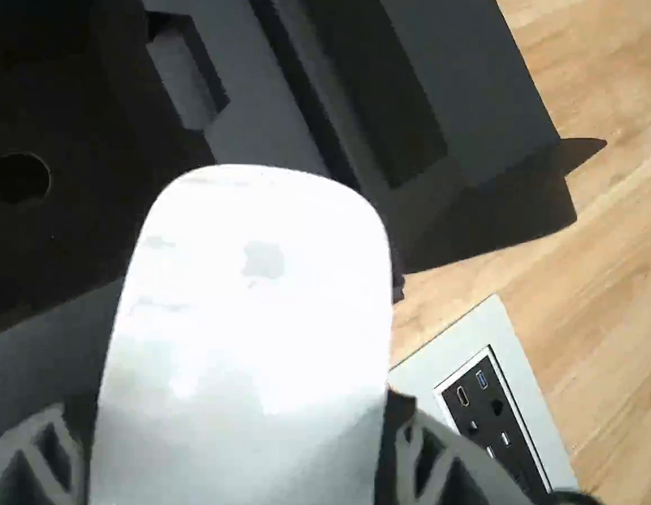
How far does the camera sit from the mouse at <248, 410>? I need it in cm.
About 10.4 cm.

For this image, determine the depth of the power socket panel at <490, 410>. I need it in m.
About 0.427 m.

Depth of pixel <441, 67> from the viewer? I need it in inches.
About 16.8 in.

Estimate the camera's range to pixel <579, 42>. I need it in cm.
About 53.4 cm.

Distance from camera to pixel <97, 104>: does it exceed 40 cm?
Nope.

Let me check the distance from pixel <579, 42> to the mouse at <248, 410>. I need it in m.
About 0.554 m.

